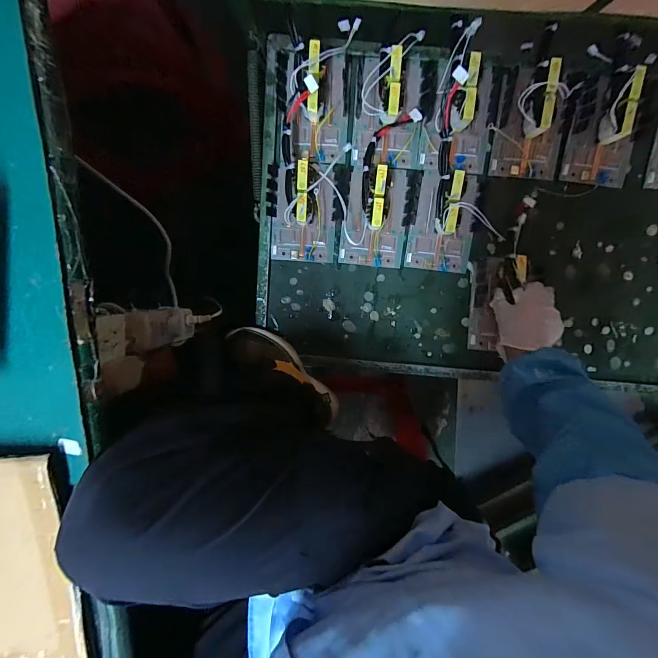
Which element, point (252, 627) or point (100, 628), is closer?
point (100, 628)

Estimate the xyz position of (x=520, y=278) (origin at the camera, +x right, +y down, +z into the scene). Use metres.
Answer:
(0.307, -0.080, 0.549)

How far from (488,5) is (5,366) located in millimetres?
676

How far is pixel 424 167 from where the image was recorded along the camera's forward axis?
59.0cm

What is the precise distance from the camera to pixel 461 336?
2.070 feet

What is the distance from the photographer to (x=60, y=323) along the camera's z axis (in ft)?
0.88

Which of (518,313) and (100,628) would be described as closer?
(100,628)

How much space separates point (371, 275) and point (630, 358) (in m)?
0.50

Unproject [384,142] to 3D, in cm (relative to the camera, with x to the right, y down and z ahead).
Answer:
(9.5, -31.7, 58.4)

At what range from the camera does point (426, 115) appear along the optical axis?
22.97 inches

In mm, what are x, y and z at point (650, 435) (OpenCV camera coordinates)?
(763, 253, 816)

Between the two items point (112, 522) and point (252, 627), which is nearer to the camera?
point (112, 522)

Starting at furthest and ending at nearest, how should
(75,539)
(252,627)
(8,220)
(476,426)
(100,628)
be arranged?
(476,426) → (252,627) → (100,628) → (8,220) → (75,539)

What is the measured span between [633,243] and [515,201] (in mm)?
224

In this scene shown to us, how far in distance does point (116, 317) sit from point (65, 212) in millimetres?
128

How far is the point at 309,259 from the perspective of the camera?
24.36 inches

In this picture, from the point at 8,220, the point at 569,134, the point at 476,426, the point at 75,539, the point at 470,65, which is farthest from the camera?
the point at 476,426

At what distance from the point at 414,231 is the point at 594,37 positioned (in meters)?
0.41

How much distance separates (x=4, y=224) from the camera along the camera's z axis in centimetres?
25.6

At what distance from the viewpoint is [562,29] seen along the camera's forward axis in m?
0.57

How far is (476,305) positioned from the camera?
59.8 centimetres

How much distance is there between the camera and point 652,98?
56.2cm

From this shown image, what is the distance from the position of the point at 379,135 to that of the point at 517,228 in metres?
0.27
